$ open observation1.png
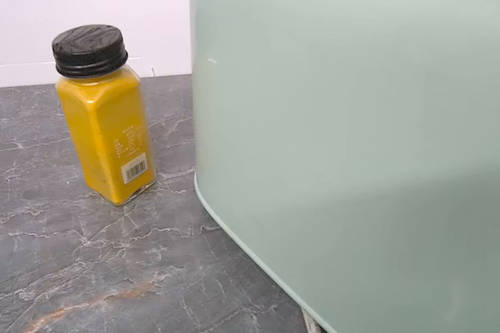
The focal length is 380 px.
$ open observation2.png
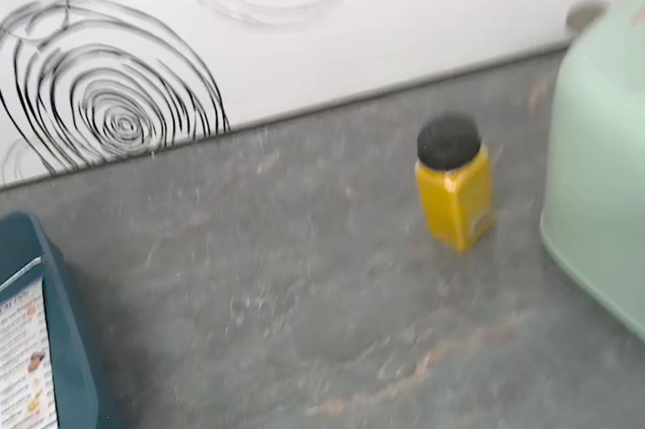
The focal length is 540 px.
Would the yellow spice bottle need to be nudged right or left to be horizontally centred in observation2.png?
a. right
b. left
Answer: b. left
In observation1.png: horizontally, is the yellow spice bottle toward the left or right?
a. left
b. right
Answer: a. left
